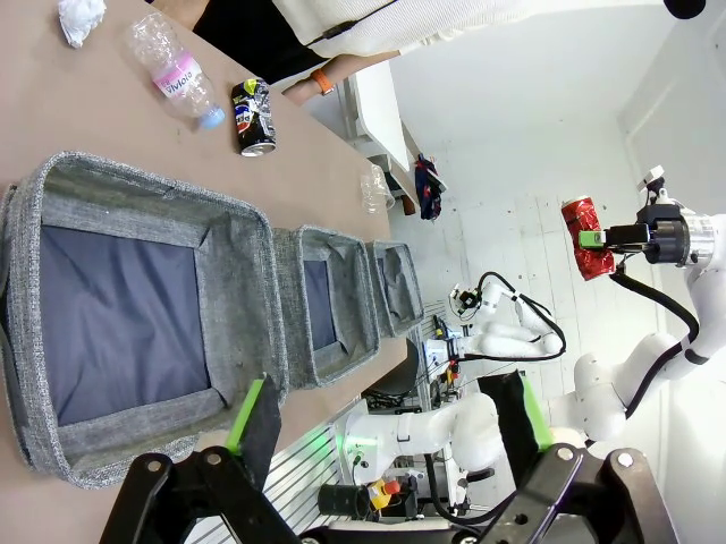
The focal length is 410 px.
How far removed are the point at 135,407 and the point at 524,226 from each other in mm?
3735

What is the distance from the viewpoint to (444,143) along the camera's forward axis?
12.440 feet

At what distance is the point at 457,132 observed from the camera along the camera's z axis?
356.8cm

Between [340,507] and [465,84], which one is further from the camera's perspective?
[465,84]

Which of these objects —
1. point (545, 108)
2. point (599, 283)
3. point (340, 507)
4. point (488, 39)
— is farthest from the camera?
point (599, 283)

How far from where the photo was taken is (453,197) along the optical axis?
383.3 cm

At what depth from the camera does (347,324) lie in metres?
0.783

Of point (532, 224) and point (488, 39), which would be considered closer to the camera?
point (488, 39)

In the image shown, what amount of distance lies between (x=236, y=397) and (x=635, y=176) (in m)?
3.902

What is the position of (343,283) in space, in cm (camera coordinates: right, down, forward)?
(-4.9, 1.1, 78.8)

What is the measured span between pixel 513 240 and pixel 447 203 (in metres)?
0.723

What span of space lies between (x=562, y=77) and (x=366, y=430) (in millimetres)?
2790

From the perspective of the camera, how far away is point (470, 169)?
148.47 inches

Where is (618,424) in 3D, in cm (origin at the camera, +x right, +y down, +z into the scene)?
(52.4, 30.6, 71.1)

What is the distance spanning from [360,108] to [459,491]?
2.060 m

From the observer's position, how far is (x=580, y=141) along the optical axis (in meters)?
3.375

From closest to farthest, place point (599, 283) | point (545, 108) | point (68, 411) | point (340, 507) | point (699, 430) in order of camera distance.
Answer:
point (68, 411)
point (340, 507)
point (699, 430)
point (545, 108)
point (599, 283)

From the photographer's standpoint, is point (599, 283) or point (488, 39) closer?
point (488, 39)

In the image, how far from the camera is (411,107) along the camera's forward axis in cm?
302.3

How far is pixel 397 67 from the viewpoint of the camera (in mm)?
2444

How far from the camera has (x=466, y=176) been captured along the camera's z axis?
12.413 feet

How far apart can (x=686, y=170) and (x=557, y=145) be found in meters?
1.429

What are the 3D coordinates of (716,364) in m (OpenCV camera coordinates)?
(2.439, 0.604, 2.083)
